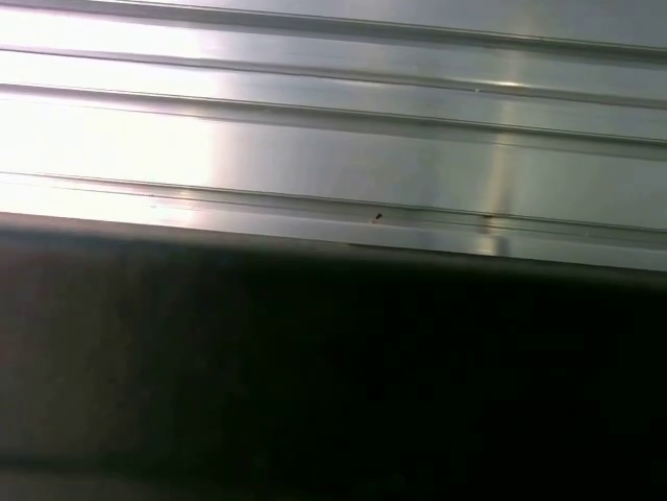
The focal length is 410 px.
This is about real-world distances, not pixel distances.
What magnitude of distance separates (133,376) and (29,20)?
168 mm

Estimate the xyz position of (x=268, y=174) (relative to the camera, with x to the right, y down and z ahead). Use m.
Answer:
(-0.029, -0.038, 0.191)

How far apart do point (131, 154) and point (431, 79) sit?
0.14 metres

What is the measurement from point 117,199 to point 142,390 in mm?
89

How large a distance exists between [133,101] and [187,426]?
0.496 feet

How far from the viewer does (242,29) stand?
0.18 m

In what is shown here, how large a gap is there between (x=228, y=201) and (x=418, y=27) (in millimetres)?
116

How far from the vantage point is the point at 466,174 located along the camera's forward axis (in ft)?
0.62

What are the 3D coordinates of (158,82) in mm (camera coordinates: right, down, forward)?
(-79, -79, 186)

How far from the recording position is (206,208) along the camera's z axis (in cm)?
19.0

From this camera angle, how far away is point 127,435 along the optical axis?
191 millimetres

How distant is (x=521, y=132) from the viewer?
0.608 ft

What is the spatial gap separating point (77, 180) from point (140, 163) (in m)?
0.03

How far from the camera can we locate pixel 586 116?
0.18 metres

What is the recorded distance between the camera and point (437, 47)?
18.3 centimetres

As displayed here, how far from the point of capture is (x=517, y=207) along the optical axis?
18.8 cm

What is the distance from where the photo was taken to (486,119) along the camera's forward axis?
0.18m

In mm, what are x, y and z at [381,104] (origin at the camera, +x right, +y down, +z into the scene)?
(23, -68, 187)
